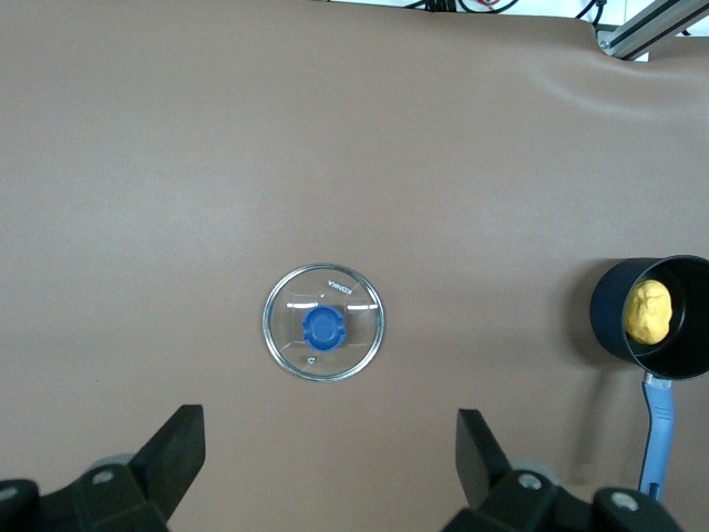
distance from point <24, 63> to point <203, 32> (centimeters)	24
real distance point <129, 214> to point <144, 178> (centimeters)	5
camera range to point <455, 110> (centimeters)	62
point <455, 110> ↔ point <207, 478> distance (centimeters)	65
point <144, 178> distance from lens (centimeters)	60
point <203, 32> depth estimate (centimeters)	60
